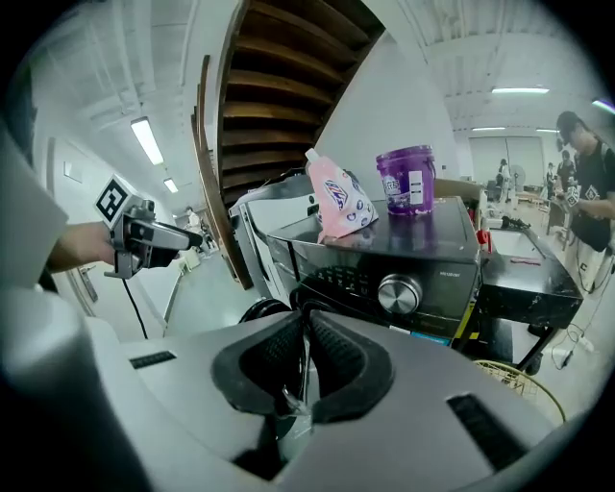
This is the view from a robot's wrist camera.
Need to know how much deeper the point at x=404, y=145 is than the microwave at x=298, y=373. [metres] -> Not in the image.
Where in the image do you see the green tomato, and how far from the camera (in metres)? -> Not in view.
